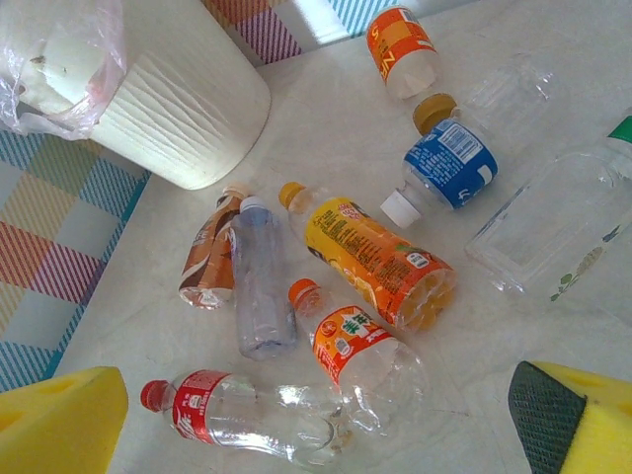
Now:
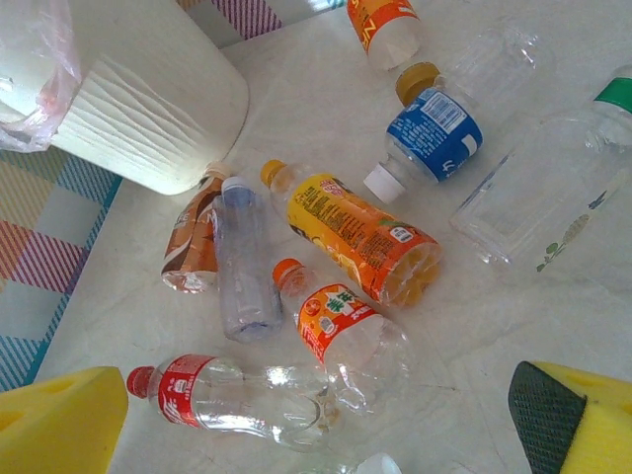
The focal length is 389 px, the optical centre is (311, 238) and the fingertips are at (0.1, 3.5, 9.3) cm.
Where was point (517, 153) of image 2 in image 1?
[532, 185]
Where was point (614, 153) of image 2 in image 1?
[627, 188]
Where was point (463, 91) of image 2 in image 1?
[479, 123]
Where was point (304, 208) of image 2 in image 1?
[322, 231]
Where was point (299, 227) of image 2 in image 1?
[316, 249]
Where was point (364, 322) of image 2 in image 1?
[379, 345]
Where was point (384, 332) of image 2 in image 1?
[398, 355]
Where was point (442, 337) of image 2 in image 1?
[456, 362]
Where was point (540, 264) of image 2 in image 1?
[554, 294]
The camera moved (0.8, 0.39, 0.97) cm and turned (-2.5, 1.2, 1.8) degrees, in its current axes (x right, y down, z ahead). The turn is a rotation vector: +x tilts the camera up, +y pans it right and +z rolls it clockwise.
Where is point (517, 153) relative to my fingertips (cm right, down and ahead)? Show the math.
Match in image 1: (532, 185)
Lens distortion: small
Without the rotation = (532, 185) rotated by (2.5, -1.2, -1.8) degrees = (521, 162)
Disparity in y = 162 − 153 = 9 px, too small to triangulate
Depth ≈ 24.5 cm
Right of the camera = (x − centre x) × depth / focal length = (517 − 311) × 24.5 / 389 = 13.0 cm
Down from the camera = (y − centre y) × depth / focal length = (153 − 238) × 24.5 / 389 = -5.4 cm
Offset = (right, down, depth) − fingertips = (13.0, -5.4, 24.5) − (0.1, 3.5, 9.3) = (12.9, -8.9, 15.2) cm
If I closed now, would that point be between the fingertips? no
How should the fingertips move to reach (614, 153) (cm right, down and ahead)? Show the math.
Match in image 1: (627, 188)
Lens distortion: small
Without the rotation = (627, 188) rotated by (2.5, -1.2, -1.8) degrees = (614, 162)
Disparity in y = 162 − 153 = 9 px, too small to triangulate
Depth ≈ 22.6 cm
Right of the camera ≈ 17.8 cm
Down from the camera ≈ -5.0 cm
Offset = (right, down, depth) − fingertips = (17.8, -5.0, 22.6) − (0.1, 3.5, 9.3) = (17.7, -8.5, 13.3) cm
If I closed now, would that point be between the fingertips? no
